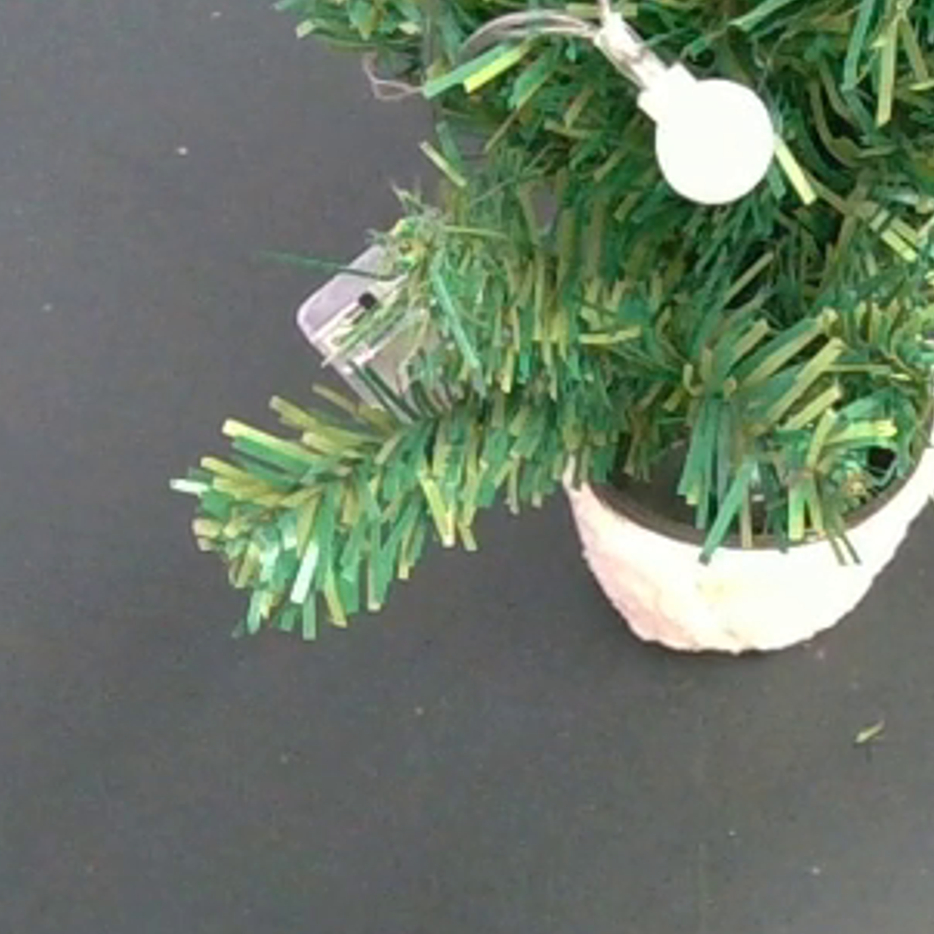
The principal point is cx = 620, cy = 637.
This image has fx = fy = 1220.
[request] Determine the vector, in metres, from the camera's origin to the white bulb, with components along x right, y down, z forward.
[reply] (0.013, -0.066, 0.159)
